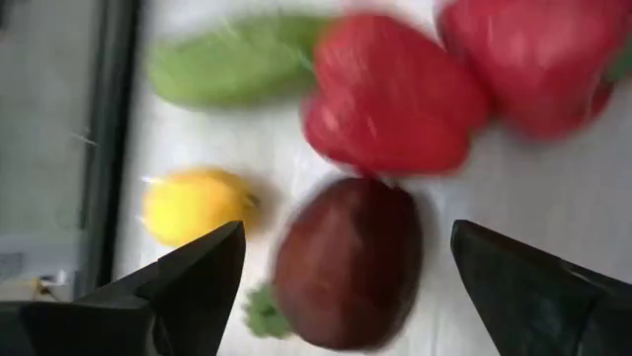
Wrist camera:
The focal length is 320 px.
If the lemon at (200, 199) slid steadily leftward across the picture while the red fruit at (398, 110) stayed put, would their side-to-side gap shrink at first?
Answer:
no
If the picture were gradually cropped from its right side, which of the lemon at (200, 199) or the red fruit at (398, 110) would survive longer?
Answer:
the lemon
Turn the image a quarter turn anticlockwise: which of the lemon at (200, 199) or the red fruit at (398, 110) is then nearer the right-hand edge?
Answer:
the lemon
